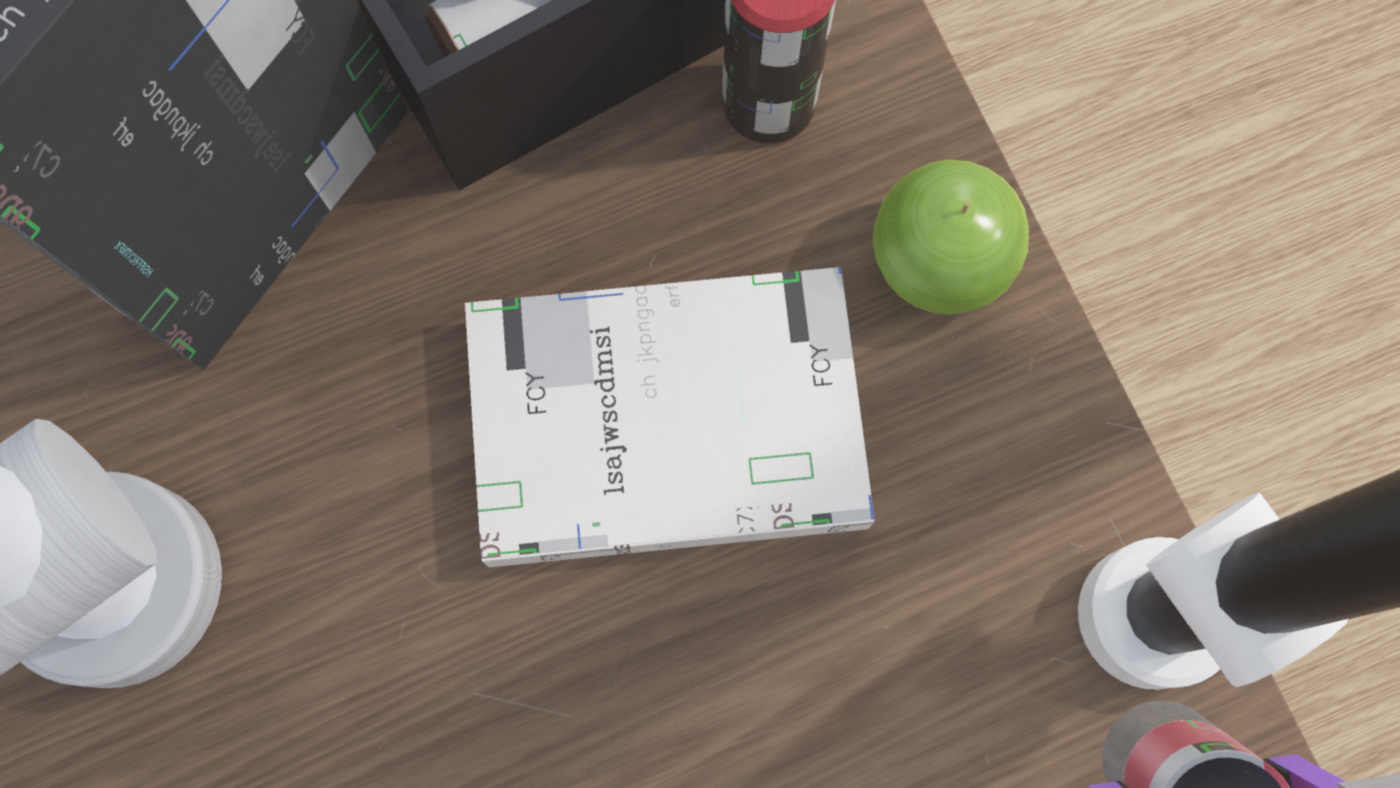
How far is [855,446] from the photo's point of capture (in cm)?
71.6

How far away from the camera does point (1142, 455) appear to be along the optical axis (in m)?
0.742

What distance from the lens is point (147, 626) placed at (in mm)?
684

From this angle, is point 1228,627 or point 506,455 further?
point 506,455

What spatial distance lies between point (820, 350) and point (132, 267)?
0.335 metres

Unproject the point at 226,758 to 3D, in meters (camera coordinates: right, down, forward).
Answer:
(-0.238, 0.183, 0.703)

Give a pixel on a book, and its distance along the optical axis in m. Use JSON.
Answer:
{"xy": [665, 417], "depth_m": 0.720}

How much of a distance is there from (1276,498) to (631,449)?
4.013ft

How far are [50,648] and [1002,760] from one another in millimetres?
473

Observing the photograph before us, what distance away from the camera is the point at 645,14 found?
0.715 meters

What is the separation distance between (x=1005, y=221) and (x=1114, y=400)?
0.123 meters

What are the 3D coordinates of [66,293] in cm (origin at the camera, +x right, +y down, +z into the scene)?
(-34.5, -5.5, 76.3)

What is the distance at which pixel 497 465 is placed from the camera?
713 millimetres

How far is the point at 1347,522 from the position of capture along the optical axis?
0.468m

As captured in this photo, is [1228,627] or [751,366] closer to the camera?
[1228,627]

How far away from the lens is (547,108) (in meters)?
0.748

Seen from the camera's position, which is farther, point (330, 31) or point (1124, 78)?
point (1124, 78)

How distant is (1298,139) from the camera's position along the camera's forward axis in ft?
5.923
